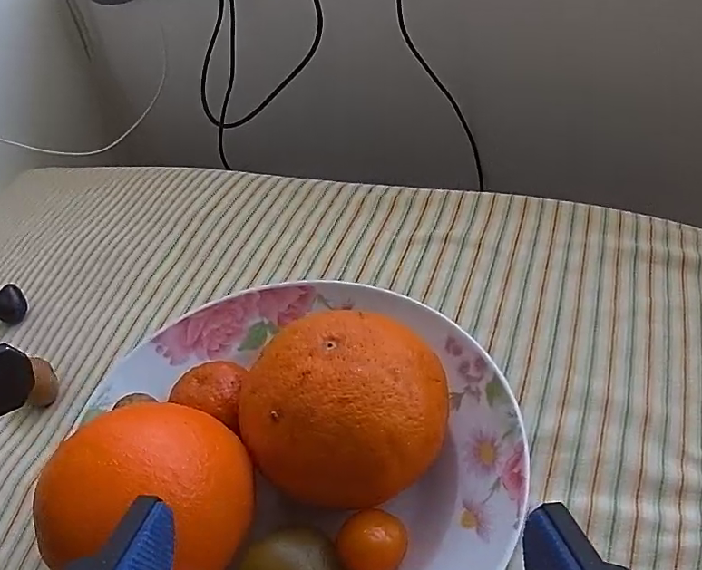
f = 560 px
How far off is the spot at [180, 134] from whoever took this picture? Reply in plain English.
Approximately 56.6 centimeters.
the depth at the spot at [373, 117]? Reply in plain English.
Approximately 48.1 centimeters.
The spot at [605, 339] is how far from the spot at [39, 405]? Reply in plain English.
About 29.0 centimeters apart.
Camera-to-spot at [537, 421] range? Reply in plain English.
It's roughly 21.9 centimeters from the lens.
How far into the scene is the spot at [605, 339], counting from the camera? Reply in plain English.
Estimated at 24.5 centimeters.
Need the farther of the spot at [39, 405] and the spot at [485, 460] from the camera. Reply in plain English.
It's the spot at [39, 405].
